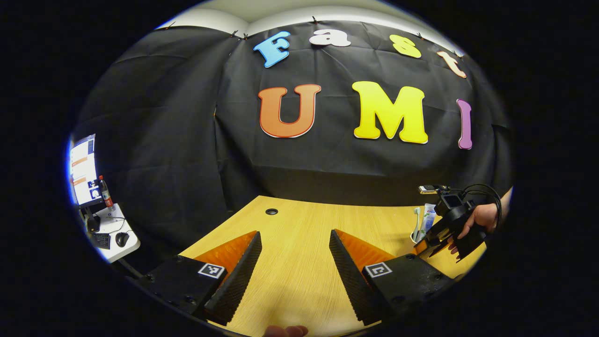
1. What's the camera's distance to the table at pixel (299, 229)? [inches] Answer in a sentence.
In this image, the depth of the table at pixel (299, 229) is roughly 17.5 in.
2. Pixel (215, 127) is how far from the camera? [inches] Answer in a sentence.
The camera sees pixel (215, 127) at a depth of 25.2 in.
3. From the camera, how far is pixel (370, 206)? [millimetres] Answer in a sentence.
Looking through the camera, pixel (370, 206) is about 603 mm away.
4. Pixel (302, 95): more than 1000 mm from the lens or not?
No.
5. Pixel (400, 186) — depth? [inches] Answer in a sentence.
The z-distance from the camera to pixel (400, 186) is 21.4 in.
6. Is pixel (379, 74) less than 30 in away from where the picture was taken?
Yes.
